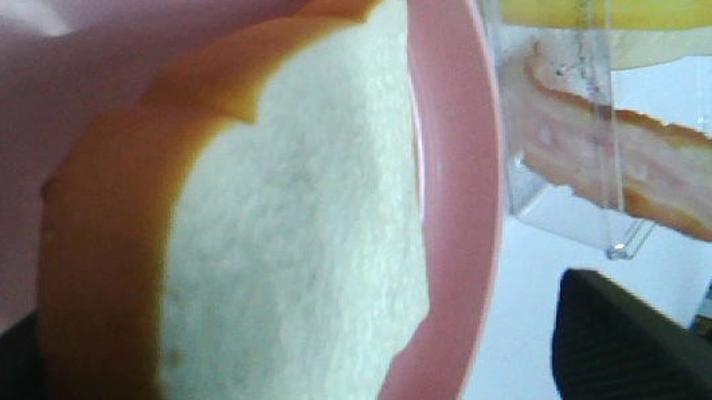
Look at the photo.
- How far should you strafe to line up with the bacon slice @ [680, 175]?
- Roughly 12.2cm to the right.
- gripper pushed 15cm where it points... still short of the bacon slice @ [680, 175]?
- No
